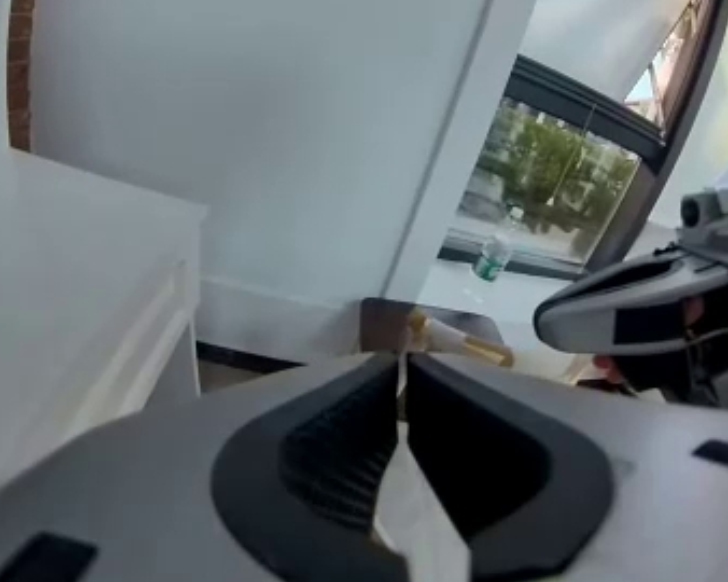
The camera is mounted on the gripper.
(1) What depth would a depth sensor at the camera report for point (662, 197)? No need to be exact.
Solution: Close to 106 cm.
(2) Tell me how far into the scene point (434, 333) sits, measured from the camera. No need to be exact.
Solution: Depth: 45 cm.
(3) How far is point (250, 111) from where the picture was taken? No need to be exact.
Solution: Approximately 60 cm.
(4) Which is closest to the camera between point (485, 320) and point (610, 214)?
Solution: It's point (485, 320).
(5) i need the depth for point (556, 154)
No need to be exact.
Solution: Approximately 98 cm.
(6) From the camera, how far is point (658, 145)? No need to be exact.
Solution: About 86 cm from the camera.
